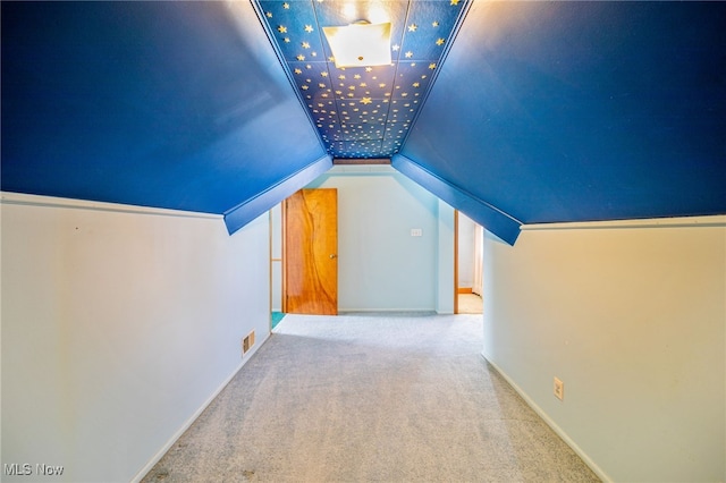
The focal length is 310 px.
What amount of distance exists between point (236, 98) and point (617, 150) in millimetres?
1395

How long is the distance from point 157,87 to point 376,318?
3.91 meters

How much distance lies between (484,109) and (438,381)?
2138 mm

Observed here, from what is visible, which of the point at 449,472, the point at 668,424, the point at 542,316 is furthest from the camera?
the point at 542,316

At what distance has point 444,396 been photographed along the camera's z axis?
2.31 m

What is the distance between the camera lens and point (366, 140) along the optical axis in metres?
2.50

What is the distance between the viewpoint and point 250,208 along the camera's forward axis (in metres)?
2.60

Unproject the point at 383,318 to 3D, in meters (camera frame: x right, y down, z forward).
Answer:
(0.30, 1.11, 4.41)

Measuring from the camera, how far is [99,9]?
679 mm

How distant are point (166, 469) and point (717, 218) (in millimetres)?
2595

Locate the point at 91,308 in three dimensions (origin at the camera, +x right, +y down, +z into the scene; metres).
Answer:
(-1.14, 0.28, 1.28)

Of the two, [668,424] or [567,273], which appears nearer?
[668,424]

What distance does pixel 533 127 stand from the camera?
1165 mm

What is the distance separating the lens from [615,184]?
1.15m

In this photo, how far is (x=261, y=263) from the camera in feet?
11.0

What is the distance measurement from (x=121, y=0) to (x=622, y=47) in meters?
1.16

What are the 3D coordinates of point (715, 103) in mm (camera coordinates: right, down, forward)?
(801, -313, 694)

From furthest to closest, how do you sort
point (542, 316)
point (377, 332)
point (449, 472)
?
point (377, 332) > point (542, 316) > point (449, 472)

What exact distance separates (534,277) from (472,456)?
3.91ft

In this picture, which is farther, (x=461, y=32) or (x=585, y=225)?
(x=585, y=225)

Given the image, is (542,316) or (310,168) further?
(310,168)

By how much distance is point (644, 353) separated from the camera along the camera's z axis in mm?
1284

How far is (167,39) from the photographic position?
2.76 feet
